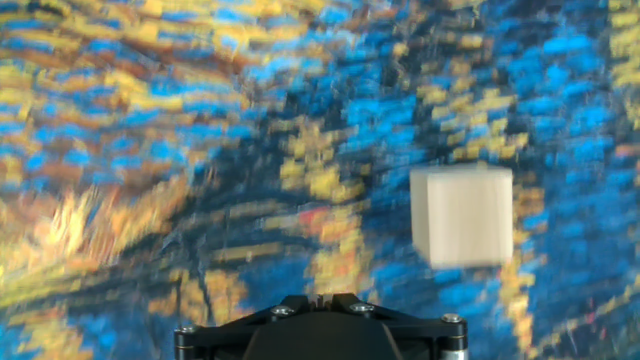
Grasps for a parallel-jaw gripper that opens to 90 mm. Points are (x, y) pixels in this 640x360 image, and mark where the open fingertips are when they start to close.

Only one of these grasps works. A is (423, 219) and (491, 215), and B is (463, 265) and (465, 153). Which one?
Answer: B

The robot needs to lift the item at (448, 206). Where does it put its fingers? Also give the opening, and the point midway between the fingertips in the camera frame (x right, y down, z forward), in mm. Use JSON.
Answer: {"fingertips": [[444, 154], [466, 265]], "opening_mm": 88, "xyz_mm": [101, 18, 346]}

